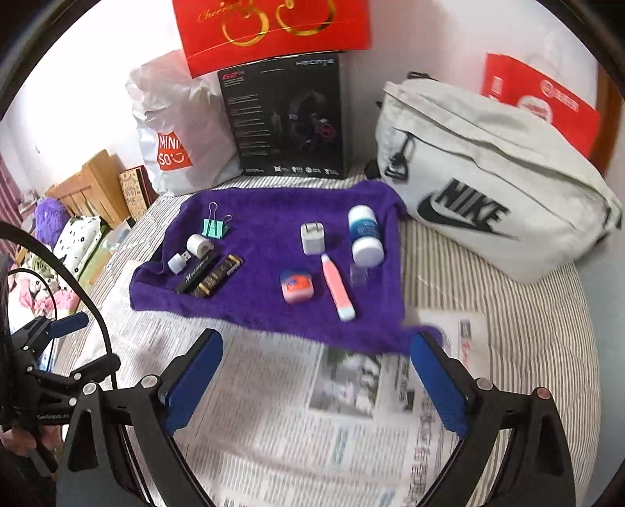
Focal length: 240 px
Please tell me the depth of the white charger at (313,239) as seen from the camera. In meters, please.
0.29 meters or so.
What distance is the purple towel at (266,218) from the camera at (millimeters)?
Around 360 millimeters.
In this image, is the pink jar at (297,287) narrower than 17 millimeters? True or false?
false
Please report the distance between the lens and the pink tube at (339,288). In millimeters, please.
Estimated at 258 millimeters.
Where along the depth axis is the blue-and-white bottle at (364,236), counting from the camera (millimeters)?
Depth: 273 millimeters.
